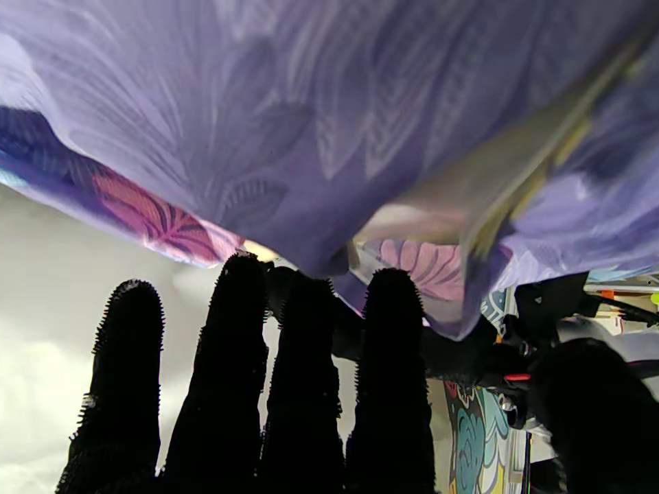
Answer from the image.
1. Depth comparison between point (44,356) and point (172,280): which is farther? Reply in plain English.
Depth comparison of point (44,356) and point (172,280): the farther is point (172,280).
2. Guess how far point (440,394) is from the lens. Measure in inches. Round it. Reply in plain English.
The camera sees point (440,394) at a depth of 40 inches.
3. What is the Euclidean distance between point (44,356) and point (42,307)? Measure in inches. Round it. Reply in plain English.
Going straight from point (44,356) to point (42,307) covers 3 inches.
4. Determine whether point (42,307) is positioned at a distance of less than 10 inches from the camera. Reply YES or NO.
NO
5. What distance separates point (68,419) from the camera? Measure in inches. Round it. Reply in plain English.
From the viewpoint of this photo, point (68,419) is 23 inches away.
